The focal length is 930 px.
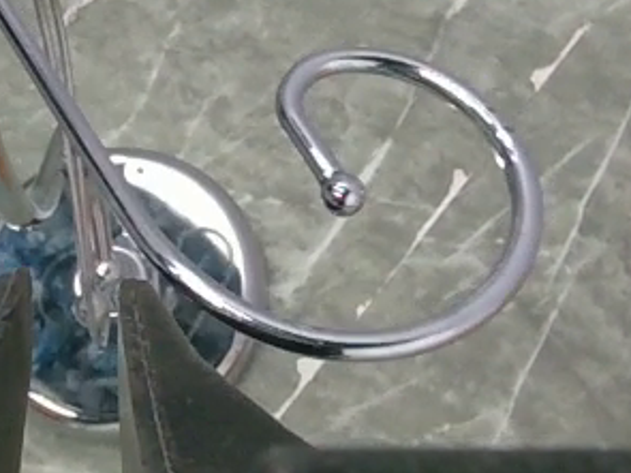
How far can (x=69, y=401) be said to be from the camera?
43.2cm

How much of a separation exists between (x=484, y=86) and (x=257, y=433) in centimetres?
44.5

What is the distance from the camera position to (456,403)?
18.14 inches

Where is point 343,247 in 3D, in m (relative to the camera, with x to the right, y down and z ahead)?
(0.011, 0.005, 0.480)

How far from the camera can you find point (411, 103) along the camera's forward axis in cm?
50.6

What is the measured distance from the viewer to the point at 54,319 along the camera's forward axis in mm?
437

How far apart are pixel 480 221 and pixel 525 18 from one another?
12.0 centimetres

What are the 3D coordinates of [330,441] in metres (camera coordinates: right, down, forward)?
(0.004, 0.095, 0.450)

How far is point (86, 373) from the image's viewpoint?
1.424 feet

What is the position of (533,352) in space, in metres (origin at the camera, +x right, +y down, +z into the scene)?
(0.098, 0.053, 0.471)

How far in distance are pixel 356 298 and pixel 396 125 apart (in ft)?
0.313

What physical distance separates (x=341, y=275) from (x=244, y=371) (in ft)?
0.222

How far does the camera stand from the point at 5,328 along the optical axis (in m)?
0.114

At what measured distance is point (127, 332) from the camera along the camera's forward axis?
11.6cm

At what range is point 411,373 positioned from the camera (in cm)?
46.3

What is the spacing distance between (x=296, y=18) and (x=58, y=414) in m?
0.248

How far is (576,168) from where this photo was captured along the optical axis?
50.1cm
